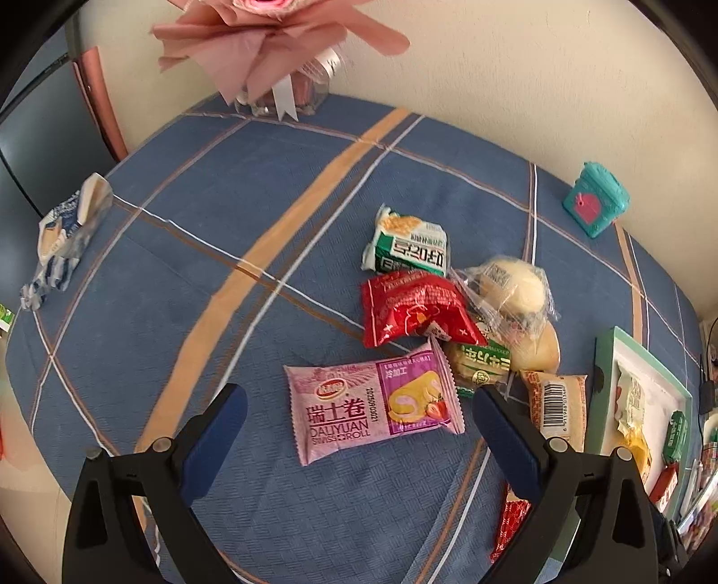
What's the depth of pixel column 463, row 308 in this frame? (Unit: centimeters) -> It's about 16.6 cm away.
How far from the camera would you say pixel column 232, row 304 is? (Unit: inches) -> It's 7.9 in away.
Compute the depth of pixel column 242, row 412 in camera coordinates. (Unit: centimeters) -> It's 9.7 cm away.
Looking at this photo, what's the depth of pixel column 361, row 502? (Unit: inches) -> 5.9 in or so.
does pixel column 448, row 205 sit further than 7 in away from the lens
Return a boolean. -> true
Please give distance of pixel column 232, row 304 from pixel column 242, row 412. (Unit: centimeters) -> Roughly 12.5 cm in a straight line.
